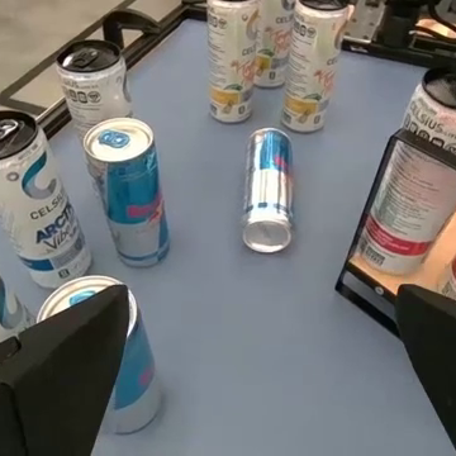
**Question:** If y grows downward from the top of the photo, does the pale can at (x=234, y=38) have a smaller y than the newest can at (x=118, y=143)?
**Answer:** Yes.

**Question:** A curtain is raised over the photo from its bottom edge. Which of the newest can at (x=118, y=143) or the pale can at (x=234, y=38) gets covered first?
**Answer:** The newest can.

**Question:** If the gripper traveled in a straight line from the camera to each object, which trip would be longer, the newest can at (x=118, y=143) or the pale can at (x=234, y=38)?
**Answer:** The pale can.

